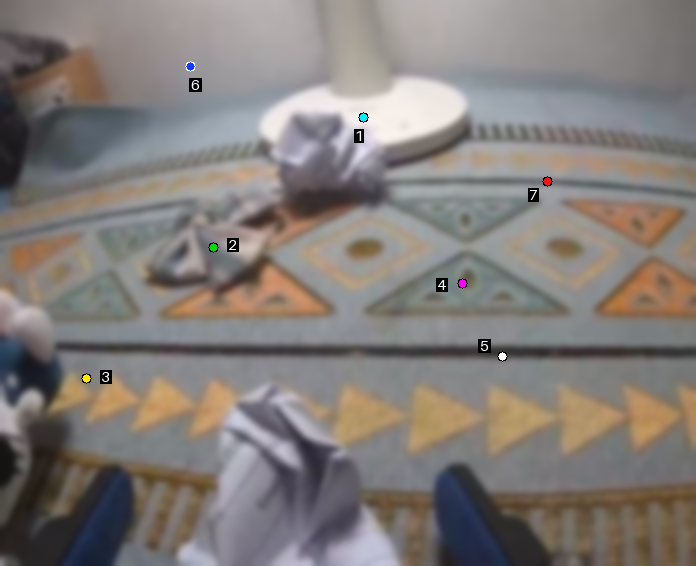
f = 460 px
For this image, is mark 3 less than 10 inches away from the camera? yes
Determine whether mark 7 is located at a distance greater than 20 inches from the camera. no
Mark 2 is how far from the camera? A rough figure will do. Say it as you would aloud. nine inches
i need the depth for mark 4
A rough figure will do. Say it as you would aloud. eight inches
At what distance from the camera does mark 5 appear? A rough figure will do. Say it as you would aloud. seven inches
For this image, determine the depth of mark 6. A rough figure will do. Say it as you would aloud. sixteen inches
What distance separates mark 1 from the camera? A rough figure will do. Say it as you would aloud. thirteen inches
